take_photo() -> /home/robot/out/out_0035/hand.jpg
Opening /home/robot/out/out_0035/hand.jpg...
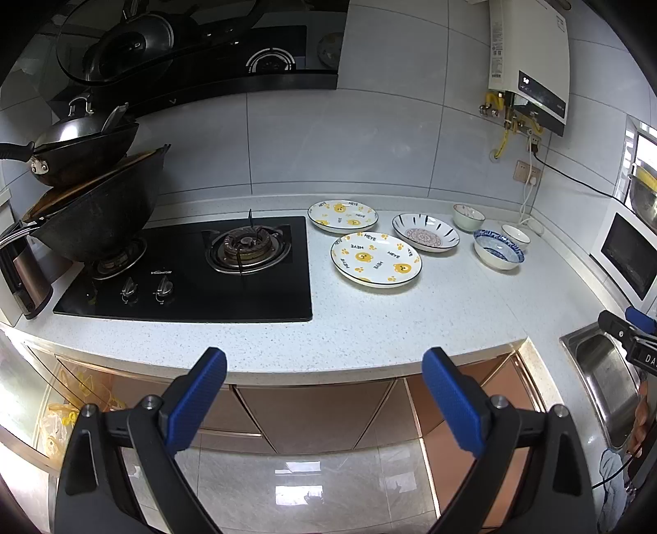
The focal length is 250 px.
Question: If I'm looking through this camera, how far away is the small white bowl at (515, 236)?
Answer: Approximately 71.8 cm.

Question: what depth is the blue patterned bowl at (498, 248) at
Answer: Approximately 64.5 cm.

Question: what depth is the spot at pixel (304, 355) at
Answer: Approximately 37.8 cm.

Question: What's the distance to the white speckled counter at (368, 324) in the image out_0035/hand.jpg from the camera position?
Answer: Approximately 43.4 cm.

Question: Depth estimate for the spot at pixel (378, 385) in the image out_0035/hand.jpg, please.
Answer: Approximately 43.0 cm.

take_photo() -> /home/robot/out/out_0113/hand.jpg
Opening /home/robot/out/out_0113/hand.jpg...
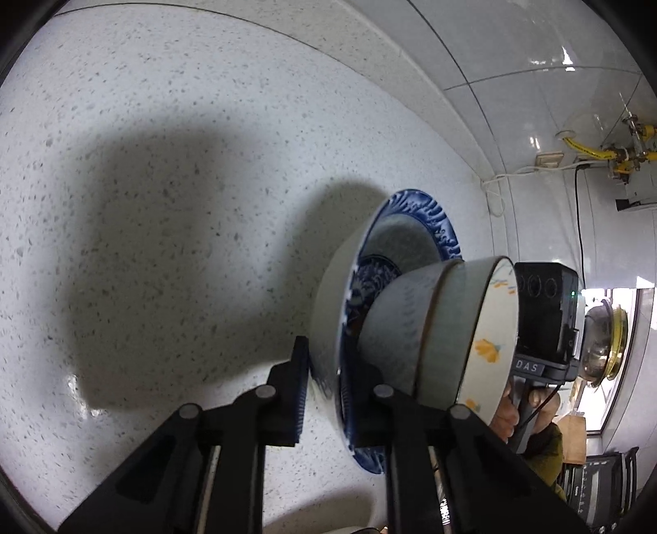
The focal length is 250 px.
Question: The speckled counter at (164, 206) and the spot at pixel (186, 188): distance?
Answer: Approximately 1.3 cm.

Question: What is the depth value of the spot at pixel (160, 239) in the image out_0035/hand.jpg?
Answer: Approximately 63.2 cm.

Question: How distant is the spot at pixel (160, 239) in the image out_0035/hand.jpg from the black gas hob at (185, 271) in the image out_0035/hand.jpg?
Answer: Approximately 22.9 cm.

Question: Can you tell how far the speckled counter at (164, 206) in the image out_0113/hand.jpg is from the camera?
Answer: Approximately 8.8 cm.

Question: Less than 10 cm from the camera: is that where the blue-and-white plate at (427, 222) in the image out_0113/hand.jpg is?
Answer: No.

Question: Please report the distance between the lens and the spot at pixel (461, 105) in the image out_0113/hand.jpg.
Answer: Approximately 26.0 cm.

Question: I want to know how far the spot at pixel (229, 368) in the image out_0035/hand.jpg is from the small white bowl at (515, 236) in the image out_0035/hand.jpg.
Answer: Approximately 96.0 cm.

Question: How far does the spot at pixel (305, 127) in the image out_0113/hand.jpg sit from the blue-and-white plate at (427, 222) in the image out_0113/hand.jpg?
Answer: Approximately 10.7 cm.

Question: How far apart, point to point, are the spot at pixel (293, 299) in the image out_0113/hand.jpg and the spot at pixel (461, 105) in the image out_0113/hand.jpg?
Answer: Approximately 35.7 cm.

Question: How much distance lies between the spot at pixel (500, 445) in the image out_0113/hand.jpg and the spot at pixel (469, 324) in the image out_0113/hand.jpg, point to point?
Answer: Approximately 5.0 cm.

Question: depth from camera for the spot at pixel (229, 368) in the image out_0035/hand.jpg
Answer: Approximately 35.1 cm.

